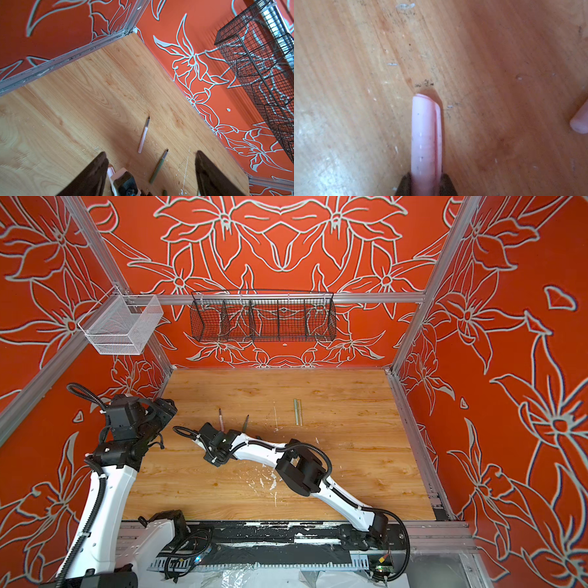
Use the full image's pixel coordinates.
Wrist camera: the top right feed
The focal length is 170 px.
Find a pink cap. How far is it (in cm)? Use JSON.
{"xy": [426, 139], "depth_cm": 9.7}
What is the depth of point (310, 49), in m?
0.104
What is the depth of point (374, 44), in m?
0.108
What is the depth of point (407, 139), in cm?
10.1
